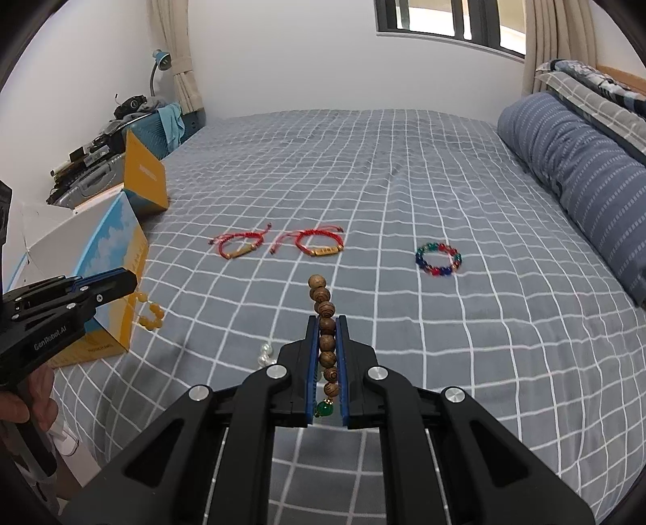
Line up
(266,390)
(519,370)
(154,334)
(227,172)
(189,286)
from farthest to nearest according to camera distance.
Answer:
(227,172) > (189,286) > (154,334) > (519,370) > (266,390)

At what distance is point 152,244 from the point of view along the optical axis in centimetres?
37.7

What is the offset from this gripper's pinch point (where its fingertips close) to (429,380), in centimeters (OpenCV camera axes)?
(8.7, 6.7, 6.0)

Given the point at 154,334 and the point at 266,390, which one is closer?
the point at 266,390

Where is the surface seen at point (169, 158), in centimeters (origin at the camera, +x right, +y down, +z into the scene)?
(-72.4, -47.3, 88.3)

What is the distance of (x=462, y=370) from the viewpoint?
19.0 cm

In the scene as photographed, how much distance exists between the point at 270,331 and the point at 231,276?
106 mm

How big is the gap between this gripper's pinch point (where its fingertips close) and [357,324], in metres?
0.117

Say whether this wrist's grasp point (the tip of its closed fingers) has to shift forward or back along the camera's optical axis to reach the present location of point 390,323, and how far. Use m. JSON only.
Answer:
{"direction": "forward", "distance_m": 0.109}

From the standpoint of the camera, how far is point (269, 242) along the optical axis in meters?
0.354

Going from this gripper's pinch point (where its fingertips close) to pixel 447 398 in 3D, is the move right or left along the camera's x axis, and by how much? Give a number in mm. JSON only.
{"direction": "right", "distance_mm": 33}

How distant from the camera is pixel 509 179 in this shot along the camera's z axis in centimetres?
53.1

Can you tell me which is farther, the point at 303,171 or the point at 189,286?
the point at 303,171

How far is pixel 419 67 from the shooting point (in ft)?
2.558

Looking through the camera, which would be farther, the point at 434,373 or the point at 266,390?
the point at 434,373

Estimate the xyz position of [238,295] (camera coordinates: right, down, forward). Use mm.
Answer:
(-108, 39, 279)

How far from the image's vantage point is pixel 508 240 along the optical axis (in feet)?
1.074

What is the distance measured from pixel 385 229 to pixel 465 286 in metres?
0.149

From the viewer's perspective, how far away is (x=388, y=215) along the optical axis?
398 mm

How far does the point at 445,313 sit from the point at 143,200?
0.548 m

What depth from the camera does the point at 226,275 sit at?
0.306 m

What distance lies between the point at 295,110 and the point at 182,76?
680mm

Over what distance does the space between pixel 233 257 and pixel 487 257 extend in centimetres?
35.9

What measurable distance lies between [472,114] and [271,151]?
904 mm

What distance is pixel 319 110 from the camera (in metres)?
1.008

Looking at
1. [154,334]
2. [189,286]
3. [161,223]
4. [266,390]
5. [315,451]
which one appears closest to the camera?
[266,390]

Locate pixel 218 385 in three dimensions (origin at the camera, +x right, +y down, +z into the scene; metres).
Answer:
(-0.105, 0.116, 0.198)
